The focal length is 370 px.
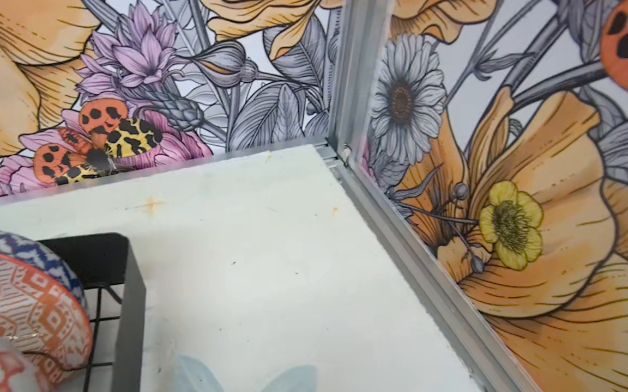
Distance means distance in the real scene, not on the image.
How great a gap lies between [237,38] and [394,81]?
17.4 centimetres

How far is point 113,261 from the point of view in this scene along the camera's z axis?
0.797 feet

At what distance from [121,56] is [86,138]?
96 millimetres

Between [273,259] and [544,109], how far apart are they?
0.22 meters

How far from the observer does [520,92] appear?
30.8 cm

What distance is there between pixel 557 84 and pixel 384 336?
7.48 inches

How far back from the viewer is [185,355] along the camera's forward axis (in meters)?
0.24

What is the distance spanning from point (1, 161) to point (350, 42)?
410 millimetres

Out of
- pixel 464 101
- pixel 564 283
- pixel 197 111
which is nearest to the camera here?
pixel 564 283

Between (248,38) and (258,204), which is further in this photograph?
(248,38)

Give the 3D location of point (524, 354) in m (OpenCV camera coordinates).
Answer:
(0.168, 0.124, 0.325)

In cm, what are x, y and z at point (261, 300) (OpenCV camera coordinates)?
(-4.4, 8.1, 29.0)

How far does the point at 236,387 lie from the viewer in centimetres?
23.3

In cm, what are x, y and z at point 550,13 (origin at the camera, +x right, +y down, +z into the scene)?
(14.2, -10.2, 28.6)

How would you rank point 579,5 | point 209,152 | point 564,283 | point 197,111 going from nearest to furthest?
point 579,5
point 564,283
point 197,111
point 209,152

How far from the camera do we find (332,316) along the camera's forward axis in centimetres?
28.6

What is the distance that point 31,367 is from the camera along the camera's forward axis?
0.15m

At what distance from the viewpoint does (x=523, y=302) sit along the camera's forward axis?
323 mm

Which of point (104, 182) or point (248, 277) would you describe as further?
point (104, 182)

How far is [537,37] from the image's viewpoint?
0.29 metres

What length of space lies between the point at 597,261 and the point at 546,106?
3.91 inches

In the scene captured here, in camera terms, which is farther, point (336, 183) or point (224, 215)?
point (336, 183)

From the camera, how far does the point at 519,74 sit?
30.9 centimetres
